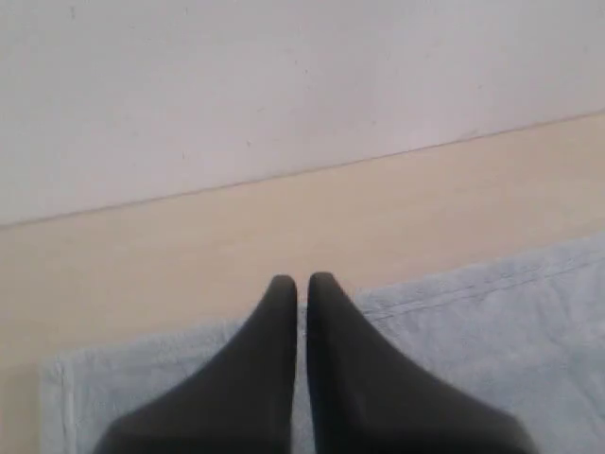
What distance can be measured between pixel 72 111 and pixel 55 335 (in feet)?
0.507

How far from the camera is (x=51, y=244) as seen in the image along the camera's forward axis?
36.9cm

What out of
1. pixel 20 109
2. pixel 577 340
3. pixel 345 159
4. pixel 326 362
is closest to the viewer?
pixel 326 362

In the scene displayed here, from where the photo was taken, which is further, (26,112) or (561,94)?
(561,94)

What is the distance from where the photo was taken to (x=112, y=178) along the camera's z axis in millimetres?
367

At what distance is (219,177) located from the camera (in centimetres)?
40.5

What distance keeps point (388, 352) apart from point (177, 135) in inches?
11.79

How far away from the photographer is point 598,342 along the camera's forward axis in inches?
13.91

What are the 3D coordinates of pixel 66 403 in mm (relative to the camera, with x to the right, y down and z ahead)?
(-150, 126, 301)

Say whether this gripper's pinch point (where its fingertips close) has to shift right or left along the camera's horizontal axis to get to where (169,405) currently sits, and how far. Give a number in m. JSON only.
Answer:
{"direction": "left", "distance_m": 0.019}

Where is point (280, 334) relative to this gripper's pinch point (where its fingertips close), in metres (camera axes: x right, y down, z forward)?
(-0.005, -0.009, -0.035)

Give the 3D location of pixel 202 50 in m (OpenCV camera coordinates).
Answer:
(-0.061, -0.097, 0.293)

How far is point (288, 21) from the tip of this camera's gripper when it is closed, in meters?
0.229

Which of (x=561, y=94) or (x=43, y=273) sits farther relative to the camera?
(x=561, y=94)

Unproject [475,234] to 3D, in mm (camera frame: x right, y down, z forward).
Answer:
(152, 24, 406)

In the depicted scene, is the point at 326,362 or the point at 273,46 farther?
the point at 273,46

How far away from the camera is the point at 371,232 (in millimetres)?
399

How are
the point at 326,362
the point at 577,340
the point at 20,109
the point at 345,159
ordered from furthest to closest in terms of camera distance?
1. the point at 345,159
2. the point at 577,340
3. the point at 20,109
4. the point at 326,362

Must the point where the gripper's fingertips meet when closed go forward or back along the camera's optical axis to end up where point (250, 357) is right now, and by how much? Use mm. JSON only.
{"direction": "back", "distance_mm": 43}

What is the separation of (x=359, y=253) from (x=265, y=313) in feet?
0.977

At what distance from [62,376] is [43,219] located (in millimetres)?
135

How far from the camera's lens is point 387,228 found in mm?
402

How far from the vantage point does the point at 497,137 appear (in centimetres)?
48.0

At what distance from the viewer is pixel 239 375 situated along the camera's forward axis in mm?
70

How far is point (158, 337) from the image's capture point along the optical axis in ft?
1.087

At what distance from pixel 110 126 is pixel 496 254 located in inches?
12.57

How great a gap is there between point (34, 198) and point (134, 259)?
0.290ft
